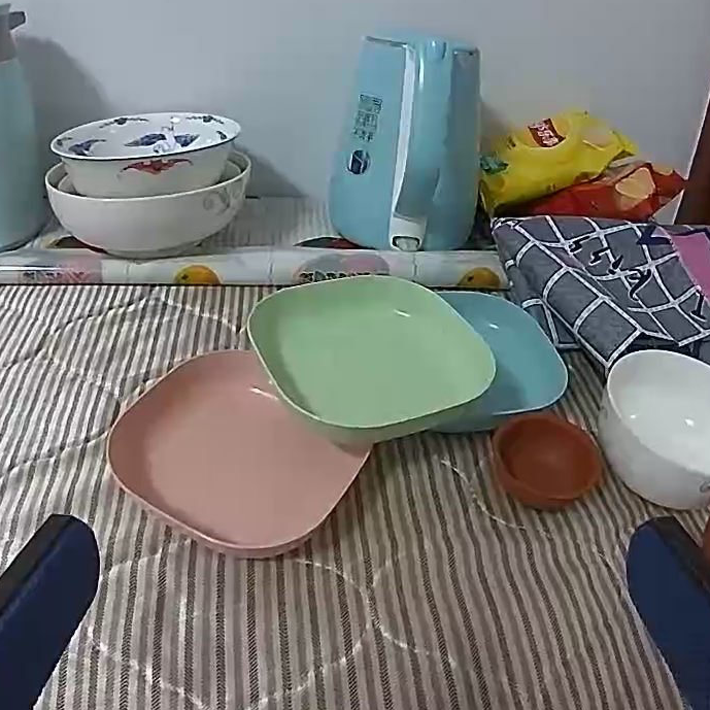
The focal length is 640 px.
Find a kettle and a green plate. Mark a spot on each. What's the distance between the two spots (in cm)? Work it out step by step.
Kettle: pixel (406, 165), depth ≈ 49.0 cm
Green plate: pixel (366, 356), depth ≈ 42.1 cm
Difference in the image plane ≈ 15.3 cm
Depth difference = 49.0 − 42.1 = 6.9 cm
Total distance = √(difference in the image plane² + depth difference²) = √(15.3² + 6.9²) = 16.8 cm
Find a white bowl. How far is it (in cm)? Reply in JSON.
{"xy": [681, 431], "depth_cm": 41.2}
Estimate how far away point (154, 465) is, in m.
0.367
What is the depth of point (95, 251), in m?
0.525
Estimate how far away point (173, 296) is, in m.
0.517
